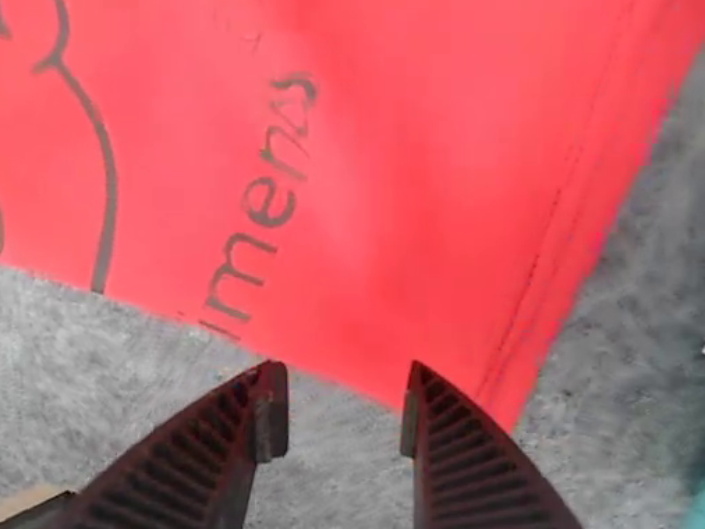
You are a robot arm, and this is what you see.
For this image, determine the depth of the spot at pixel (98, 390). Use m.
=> 0.172 metres.
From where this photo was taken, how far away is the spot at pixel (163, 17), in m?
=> 0.140 metres.
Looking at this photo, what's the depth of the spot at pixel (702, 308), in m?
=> 0.176 metres.
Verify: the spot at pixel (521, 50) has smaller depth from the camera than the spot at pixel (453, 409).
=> No.
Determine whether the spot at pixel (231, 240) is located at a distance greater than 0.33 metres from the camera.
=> No.
